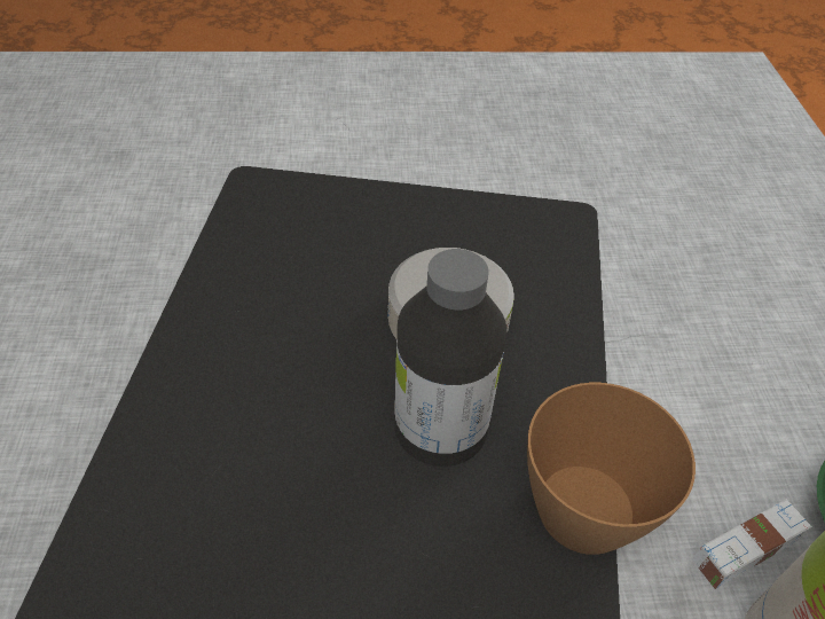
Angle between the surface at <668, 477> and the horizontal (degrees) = 77
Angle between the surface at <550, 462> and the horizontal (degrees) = 73
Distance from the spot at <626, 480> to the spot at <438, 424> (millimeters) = 118
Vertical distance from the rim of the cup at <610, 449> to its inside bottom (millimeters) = 63
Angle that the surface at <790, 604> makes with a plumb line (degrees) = 0
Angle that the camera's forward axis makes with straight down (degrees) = 42
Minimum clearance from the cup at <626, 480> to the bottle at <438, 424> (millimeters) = 27
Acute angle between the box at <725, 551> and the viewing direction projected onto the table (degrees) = 61
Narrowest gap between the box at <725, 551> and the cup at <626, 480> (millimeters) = 29
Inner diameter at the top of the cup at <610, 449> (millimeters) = 83
